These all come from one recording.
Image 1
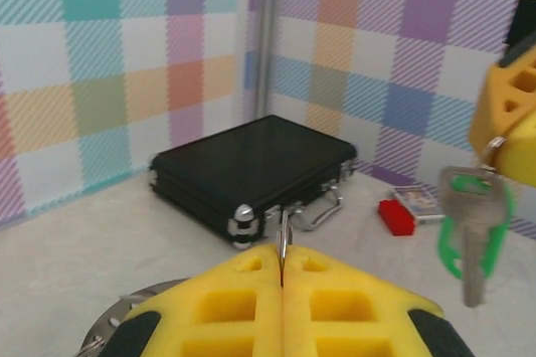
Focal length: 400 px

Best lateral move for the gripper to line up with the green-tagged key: right.
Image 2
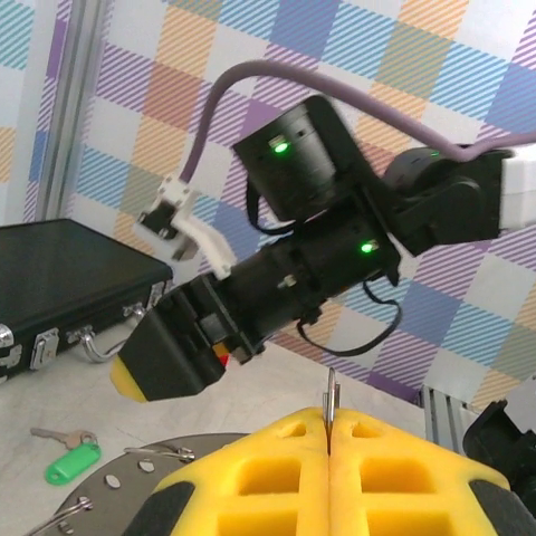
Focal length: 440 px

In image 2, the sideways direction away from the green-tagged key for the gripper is right.
